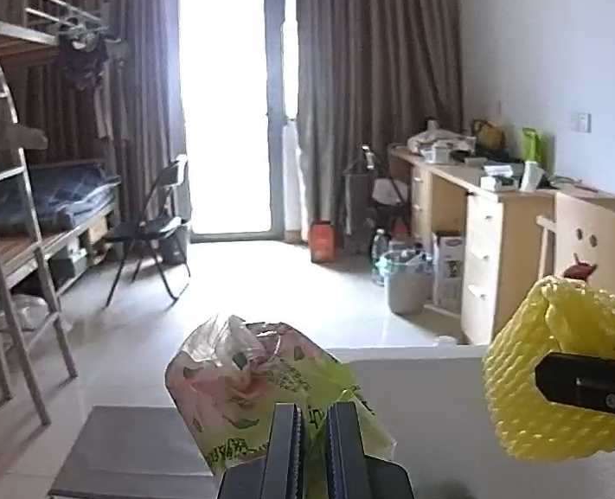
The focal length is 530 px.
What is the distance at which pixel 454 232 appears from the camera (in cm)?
266.0

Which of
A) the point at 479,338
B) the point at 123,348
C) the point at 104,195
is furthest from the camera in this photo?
the point at 104,195

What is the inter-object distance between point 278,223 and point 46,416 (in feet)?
8.323

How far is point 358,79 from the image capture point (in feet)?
11.792

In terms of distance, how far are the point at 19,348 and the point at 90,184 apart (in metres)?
1.837

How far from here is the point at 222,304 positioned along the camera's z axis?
282.0cm

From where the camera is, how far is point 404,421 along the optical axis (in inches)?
12.75

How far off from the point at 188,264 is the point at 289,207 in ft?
2.905

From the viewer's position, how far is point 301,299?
286.7 centimetres

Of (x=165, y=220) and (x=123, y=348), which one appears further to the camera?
(x=165, y=220)

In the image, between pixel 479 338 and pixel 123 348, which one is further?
pixel 123 348

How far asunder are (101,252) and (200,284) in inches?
30.26

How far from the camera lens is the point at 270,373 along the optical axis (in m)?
0.139

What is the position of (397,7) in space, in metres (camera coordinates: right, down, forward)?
(0.633, -1.730, 3.482)

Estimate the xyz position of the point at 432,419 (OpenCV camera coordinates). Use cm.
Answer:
(8.0, 10.9, 32.4)

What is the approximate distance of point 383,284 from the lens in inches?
110.60

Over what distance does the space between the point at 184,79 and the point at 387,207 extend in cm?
175.6

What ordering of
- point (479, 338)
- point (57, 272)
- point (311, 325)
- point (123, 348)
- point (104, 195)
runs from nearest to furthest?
point (479, 338) → point (123, 348) → point (311, 325) → point (57, 272) → point (104, 195)

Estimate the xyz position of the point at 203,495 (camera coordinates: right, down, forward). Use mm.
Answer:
(-89, 209, 414)

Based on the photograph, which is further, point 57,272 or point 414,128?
point 414,128

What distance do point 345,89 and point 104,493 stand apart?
11.439 feet

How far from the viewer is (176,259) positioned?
3371 mm

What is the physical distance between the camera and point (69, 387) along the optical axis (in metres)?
1.945
